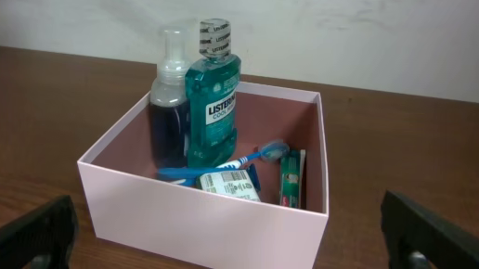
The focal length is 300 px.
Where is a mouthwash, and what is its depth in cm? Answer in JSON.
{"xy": [212, 78], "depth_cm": 30.4}
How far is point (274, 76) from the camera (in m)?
0.630
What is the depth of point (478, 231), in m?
0.305
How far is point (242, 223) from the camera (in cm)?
21.9
